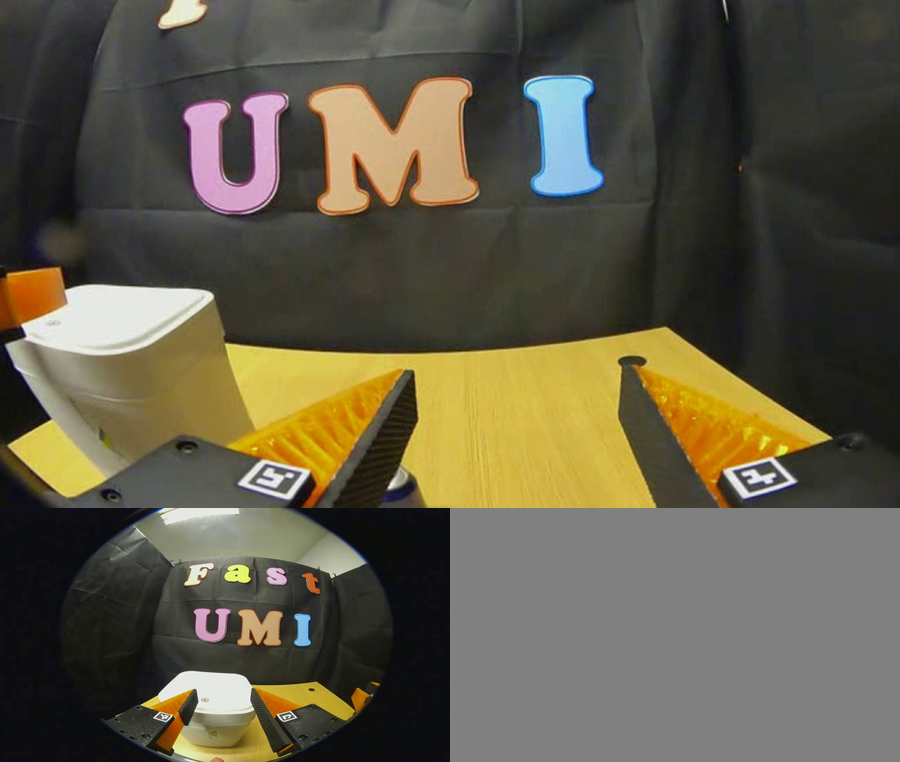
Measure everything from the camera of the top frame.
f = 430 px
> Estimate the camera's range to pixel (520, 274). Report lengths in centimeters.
Estimated at 109.4 cm.
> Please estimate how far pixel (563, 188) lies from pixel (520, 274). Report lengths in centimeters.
roughly 27.1 cm
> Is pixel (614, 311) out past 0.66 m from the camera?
Yes.
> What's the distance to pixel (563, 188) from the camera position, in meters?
It's 1.048 m away.
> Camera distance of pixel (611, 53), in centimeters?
About 101.6 cm from the camera.
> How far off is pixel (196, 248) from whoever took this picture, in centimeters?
Close to 106.3 cm.
